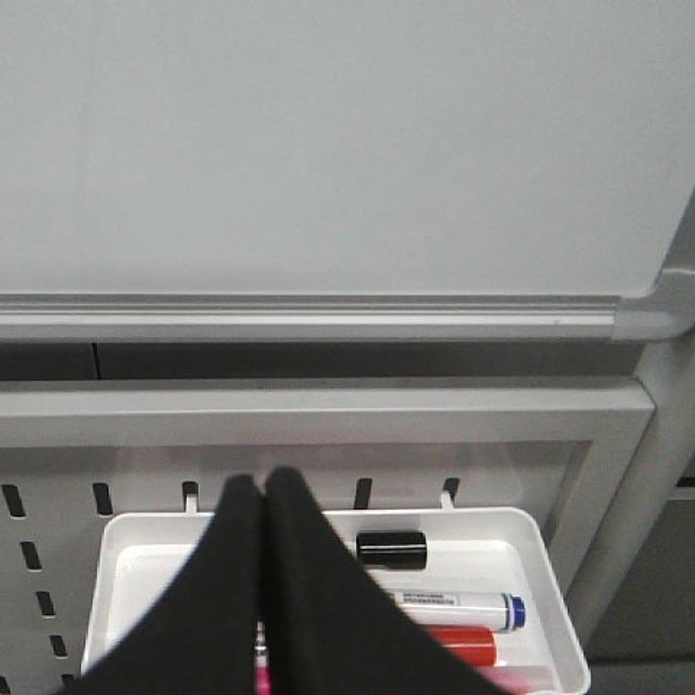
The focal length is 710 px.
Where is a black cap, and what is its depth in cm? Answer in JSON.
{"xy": [391, 548], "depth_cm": 32.9}
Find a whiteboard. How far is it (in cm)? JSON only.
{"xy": [235, 145], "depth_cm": 23.1}
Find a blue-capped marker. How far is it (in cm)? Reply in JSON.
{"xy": [458, 600], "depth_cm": 30.5}
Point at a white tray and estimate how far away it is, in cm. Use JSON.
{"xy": [523, 529], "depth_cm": 32.9}
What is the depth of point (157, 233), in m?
0.249
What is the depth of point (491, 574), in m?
0.323
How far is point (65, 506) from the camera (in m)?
0.335
